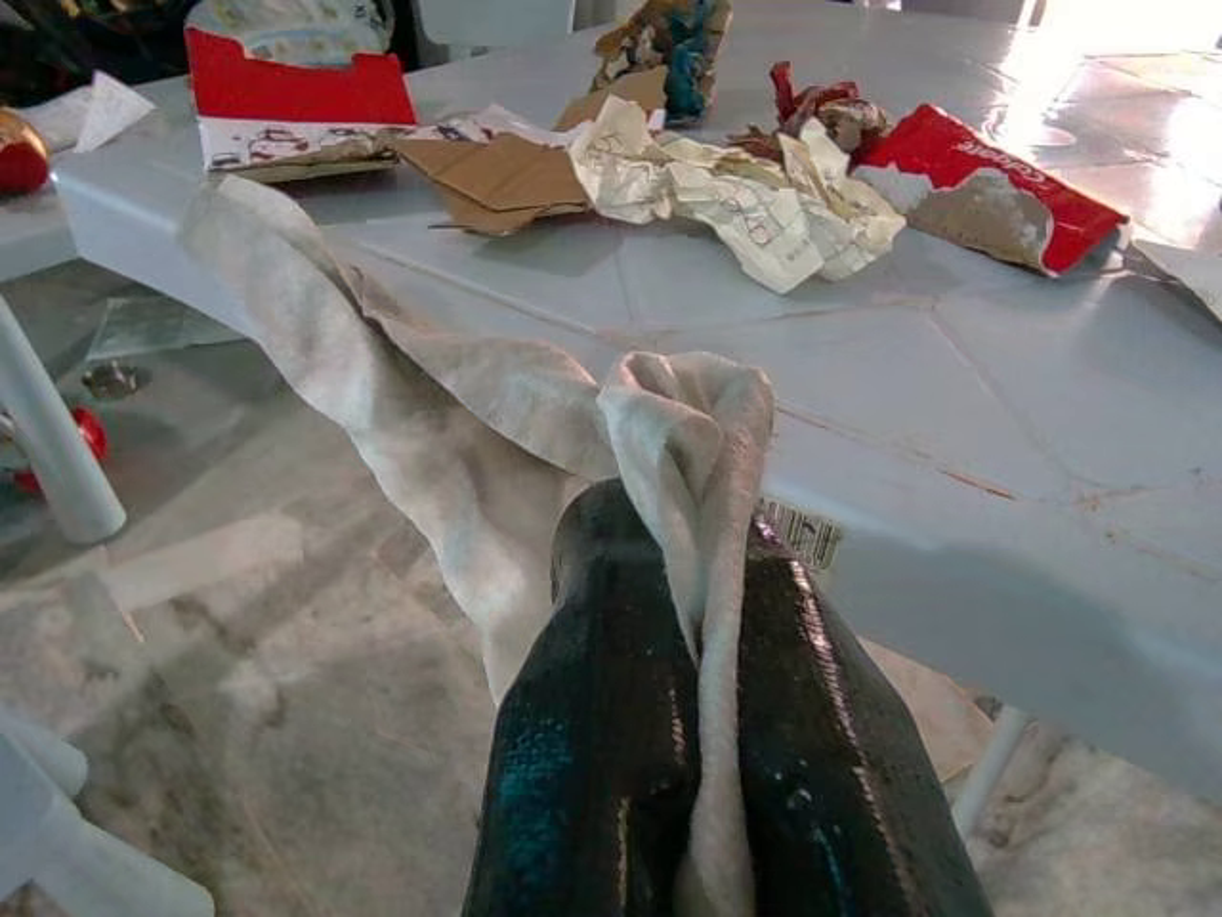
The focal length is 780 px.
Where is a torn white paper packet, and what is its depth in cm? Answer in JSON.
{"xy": [799, 220], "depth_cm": 27.3}
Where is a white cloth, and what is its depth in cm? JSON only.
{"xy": [478, 430], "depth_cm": 12.7}
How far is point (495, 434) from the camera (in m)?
0.13
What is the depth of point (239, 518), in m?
1.18
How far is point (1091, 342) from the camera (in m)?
0.28
